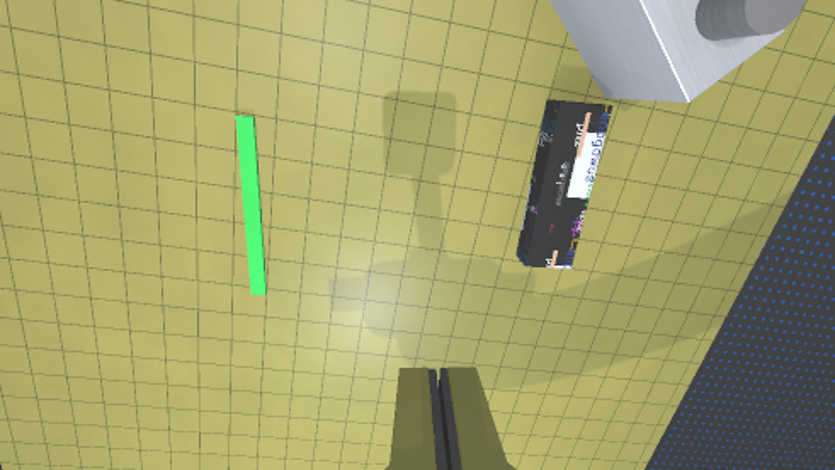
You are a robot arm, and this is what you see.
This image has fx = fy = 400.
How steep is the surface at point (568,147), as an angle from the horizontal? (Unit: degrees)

0

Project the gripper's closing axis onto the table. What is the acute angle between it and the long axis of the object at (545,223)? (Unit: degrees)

85

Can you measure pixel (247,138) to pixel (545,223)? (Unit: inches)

7.9

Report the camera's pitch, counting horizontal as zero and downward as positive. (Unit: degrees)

69

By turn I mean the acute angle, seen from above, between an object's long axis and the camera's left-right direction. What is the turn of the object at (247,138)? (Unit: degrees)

86

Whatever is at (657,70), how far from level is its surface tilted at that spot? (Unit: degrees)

90

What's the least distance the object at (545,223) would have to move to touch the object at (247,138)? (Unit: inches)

7.2

